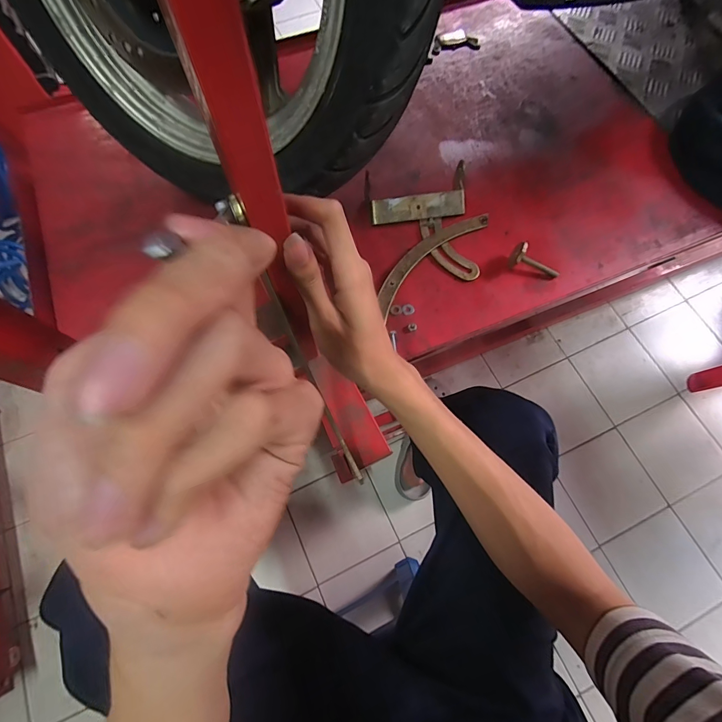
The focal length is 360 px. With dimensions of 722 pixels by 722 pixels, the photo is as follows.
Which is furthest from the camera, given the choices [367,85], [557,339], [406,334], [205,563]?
[557,339]

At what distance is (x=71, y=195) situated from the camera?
0.493 metres

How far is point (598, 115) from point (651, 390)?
0.707 metres

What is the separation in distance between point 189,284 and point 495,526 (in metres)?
0.299

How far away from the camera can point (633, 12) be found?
0.684 m

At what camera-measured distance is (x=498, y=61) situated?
2.064 ft

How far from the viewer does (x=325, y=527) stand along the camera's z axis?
0.813 meters

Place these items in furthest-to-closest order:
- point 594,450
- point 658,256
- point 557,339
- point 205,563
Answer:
1. point 557,339
2. point 594,450
3. point 658,256
4. point 205,563

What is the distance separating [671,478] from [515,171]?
838 millimetres

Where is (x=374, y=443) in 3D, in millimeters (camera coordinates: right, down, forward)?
(13, 84, 359)

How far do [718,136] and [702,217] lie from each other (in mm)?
122

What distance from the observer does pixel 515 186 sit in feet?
1.736

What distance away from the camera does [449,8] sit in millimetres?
684

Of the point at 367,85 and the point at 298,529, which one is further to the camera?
the point at 298,529

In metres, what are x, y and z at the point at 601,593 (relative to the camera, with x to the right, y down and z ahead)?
(0.181, 0.176, 0.270)

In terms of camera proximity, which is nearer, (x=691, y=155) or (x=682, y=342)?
(x=691, y=155)

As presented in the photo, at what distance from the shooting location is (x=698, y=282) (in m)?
1.064

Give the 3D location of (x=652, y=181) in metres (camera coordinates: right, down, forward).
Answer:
(0.424, -0.260, 0.543)

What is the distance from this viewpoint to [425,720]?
0.373 m

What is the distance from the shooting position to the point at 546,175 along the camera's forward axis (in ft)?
1.757

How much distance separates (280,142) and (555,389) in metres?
0.864

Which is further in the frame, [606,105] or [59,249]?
[606,105]

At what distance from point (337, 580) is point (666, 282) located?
47.48 inches
